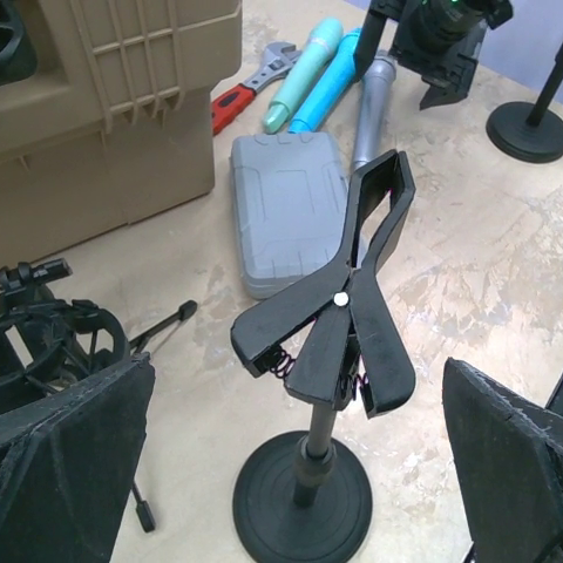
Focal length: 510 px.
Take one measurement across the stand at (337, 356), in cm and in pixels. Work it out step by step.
Physical size ≈ 4.5 cm
Edge pixels: (239, 357), (407, 356)
Size in pixels = √((407 − 239)² + (357 − 356)²) = 168 px
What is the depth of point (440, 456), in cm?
43.0
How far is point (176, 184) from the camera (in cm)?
52.0
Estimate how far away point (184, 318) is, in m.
0.476
